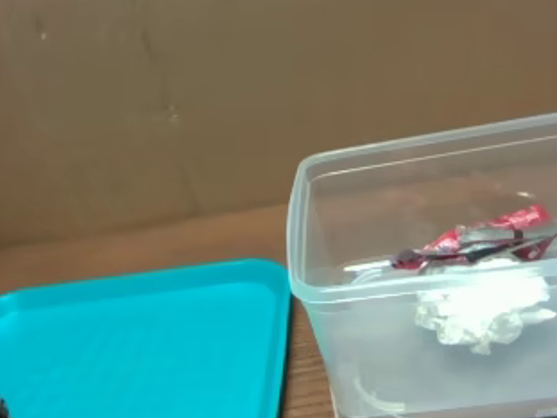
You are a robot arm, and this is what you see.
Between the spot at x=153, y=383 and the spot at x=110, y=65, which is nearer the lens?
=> Out of the spot at x=110, y=65 and the spot at x=153, y=383, closest to the camera is the spot at x=153, y=383.
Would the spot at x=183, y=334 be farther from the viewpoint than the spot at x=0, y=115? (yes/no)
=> no
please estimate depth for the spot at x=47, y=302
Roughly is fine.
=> In this image, the depth of the spot at x=47, y=302 is roughly 0.53 m.
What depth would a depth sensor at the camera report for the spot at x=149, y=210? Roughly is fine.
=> Seen from the camera, the spot at x=149, y=210 lies at a depth of 0.66 m.
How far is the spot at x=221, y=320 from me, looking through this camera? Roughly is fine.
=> From where the picture was taken, the spot at x=221, y=320 is about 0.46 m away.
